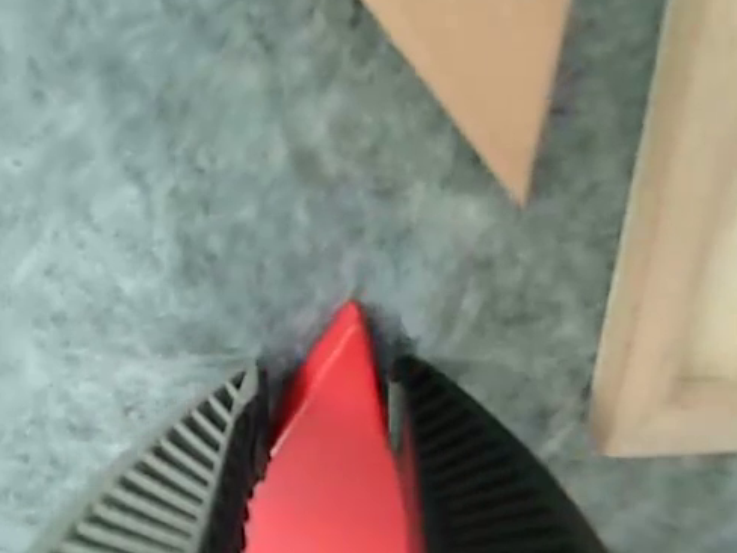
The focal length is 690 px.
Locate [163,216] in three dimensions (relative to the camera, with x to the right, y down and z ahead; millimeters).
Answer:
(-31, -9, 103)

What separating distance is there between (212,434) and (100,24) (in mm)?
58

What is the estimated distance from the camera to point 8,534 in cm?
13.9

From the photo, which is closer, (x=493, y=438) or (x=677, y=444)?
(x=493, y=438)

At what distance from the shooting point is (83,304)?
111 mm

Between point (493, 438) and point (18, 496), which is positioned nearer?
point (493, 438)

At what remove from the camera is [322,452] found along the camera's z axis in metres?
0.118

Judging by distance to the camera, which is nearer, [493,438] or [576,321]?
[493,438]

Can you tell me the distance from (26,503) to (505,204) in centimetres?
11.0

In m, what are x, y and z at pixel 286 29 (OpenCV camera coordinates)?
(-0.011, -0.032, 0.090)

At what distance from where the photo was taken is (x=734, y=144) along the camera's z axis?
0.322 ft

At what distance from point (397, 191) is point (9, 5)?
0.188ft

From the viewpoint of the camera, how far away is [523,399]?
0.416 feet

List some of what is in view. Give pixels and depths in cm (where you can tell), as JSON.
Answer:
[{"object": "tan triangle", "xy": [471, 14]}, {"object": "red triangle", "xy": [322, 520], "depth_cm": 12.5}]

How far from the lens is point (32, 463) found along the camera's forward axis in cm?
12.9

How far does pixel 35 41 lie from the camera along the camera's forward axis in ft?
0.290

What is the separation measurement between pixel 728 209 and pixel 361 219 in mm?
53

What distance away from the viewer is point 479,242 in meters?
0.109
